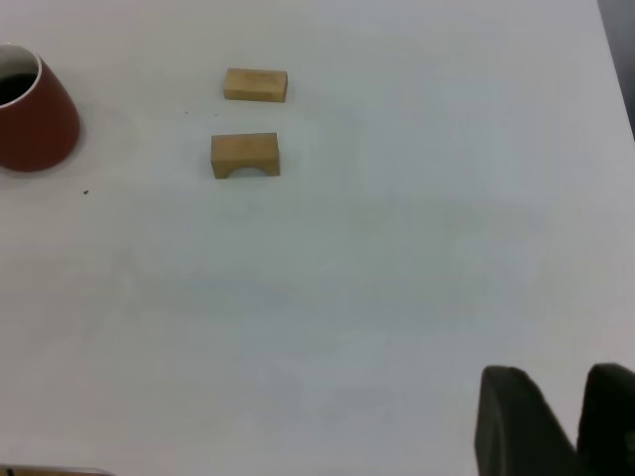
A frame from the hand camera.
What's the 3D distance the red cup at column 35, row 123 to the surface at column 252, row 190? around 19.2 centimeters
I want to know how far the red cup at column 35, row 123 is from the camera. around 51.8 centimeters
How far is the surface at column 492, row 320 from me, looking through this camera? around 49.9 centimeters
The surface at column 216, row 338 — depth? around 48.9 centimeters
